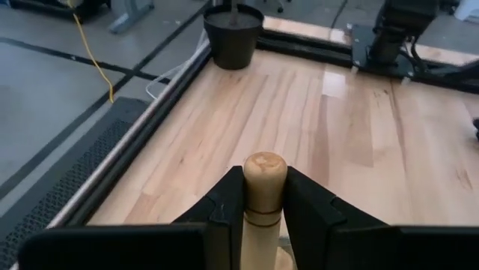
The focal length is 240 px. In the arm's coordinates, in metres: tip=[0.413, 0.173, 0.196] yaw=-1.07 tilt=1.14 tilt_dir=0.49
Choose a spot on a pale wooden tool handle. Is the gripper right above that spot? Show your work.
Pale wooden tool handle: pixel (265, 168)
Where the gripper would land: (263, 179)
Error right in the image ≈ -0.002 m
Error up in the image ≈ -0.008 m (measured parallel to the ground, though from here the point appears above the landing spot)
Image right, in the arm's axes = (cos(yaw), sin(yaw)) = (cos(-1.07), sin(-1.07)) = (0.480, -0.877)
Image up, in the arm's axes = (-sin(yaw), cos(yaw)) = (0.877, 0.480)
Move = error right × image right + error up × image up = -0.002 × (0.480, -0.877) + (-0.008) × (0.877, 0.480) = (-0.008, -0.002) m
Target = tip + move = (0.413, 0.173) + (-0.008, -0.002) = (0.405, 0.171) m
Distance to move = √((-0.008)² + (-0.002)²) = 0.008 m
Lined up (within 0.02 m)? 0.008 < 0.02, so yes
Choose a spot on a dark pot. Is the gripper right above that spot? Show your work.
Dark pot: pixel (233, 38)
Where the gripper would land: (263, 179)
Error right in the image ≈ -0.023 m
Error up in the image ≈ 0.382 m
Image right, in the arm's axes = (cos(yaw), sin(yaw)) = (cos(-1.07), sin(-1.07)) = (0.480, -0.877)
Image up, in the arm's axes = (-sin(yaw), cos(yaw)) = (0.877, 0.480)
Move = error right × image right + error up × image up = -0.023 × (0.480, -0.877) + 0.382 × (0.877, 0.480) = (0.324, 0.204) m
Target = tip + move = (0.413, 0.173) + (0.324, 0.204) = (0.737, 0.377) m
Distance to move = √(0.324² + 0.204²) = 0.383 m
Lined up (within 0.02 m)? 0.383 ≥ 0.02, so no
